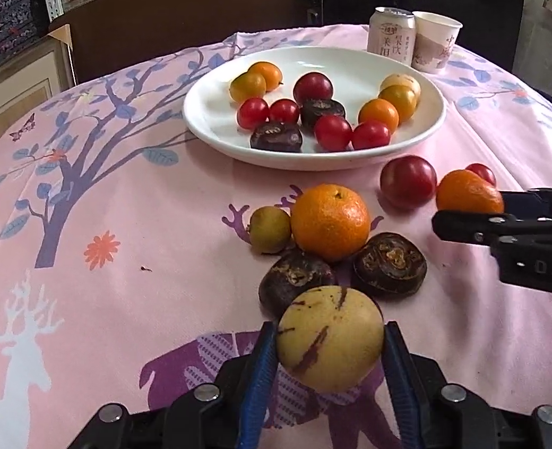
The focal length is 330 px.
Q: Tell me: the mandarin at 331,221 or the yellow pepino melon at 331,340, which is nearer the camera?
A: The yellow pepino melon, it seems.
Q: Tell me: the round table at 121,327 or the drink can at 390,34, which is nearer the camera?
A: The round table, it seems.
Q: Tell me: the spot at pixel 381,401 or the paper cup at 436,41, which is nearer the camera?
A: The spot at pixel 381,401, it seems.
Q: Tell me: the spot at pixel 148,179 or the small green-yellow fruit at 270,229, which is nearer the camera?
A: The small green-yellow fruit at 270,229, it seems.
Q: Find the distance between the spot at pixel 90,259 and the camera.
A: It's about 218 mm away.
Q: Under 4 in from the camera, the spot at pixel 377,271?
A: No
